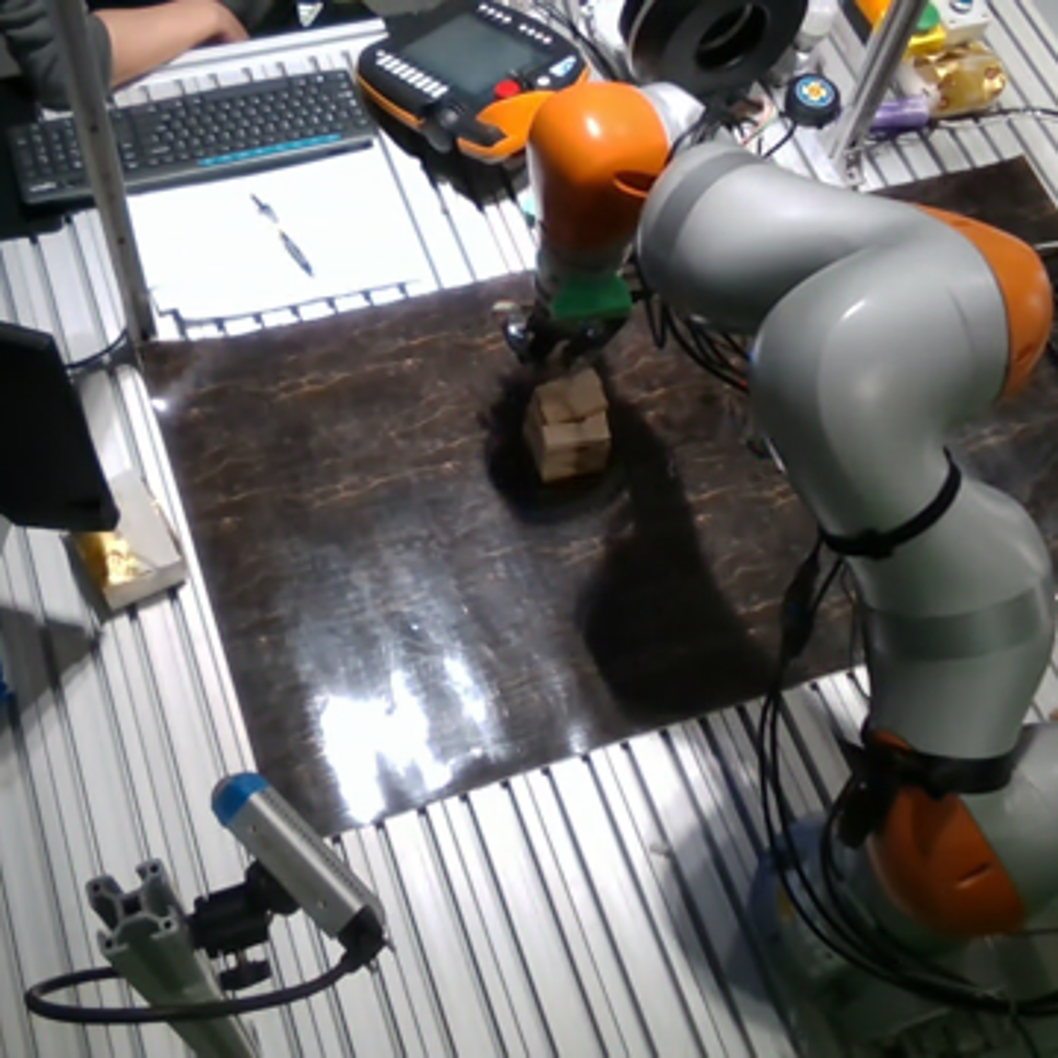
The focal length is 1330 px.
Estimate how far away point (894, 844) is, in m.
0.964
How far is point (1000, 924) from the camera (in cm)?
95.6
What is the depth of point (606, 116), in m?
1.127
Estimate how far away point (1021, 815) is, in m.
0.945
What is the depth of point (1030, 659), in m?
0.928
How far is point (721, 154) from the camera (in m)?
1.032
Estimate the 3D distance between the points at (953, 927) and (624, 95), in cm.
72.2
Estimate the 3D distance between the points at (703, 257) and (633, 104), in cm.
22.4
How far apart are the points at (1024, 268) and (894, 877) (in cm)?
43.8
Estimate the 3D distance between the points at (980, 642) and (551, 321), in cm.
63.4
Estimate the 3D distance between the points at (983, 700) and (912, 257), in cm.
30.9
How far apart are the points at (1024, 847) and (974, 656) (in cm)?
14.7
